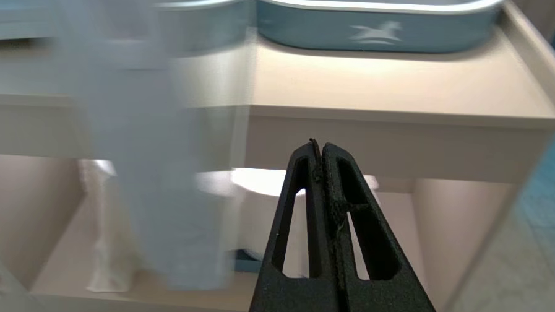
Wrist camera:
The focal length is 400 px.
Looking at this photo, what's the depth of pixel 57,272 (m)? Relative to the camera, pixel 57,272 sits at a depth of 0.865 metres.
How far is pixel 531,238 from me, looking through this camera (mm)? The distance from the camera to pixel 531,238 is 1412 millimetres.
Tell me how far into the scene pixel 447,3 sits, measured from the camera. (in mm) The z-distance from the camera to pixel 447,3 is 639 millimetres.
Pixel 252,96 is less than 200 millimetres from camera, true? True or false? False
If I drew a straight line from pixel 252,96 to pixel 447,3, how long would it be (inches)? Measured point to point, pixel 252,96 and pixel 447,3 are 15.3 inches apart.
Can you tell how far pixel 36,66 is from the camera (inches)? Measured from the camera, pixel 36,66 is 19.8 inches away.
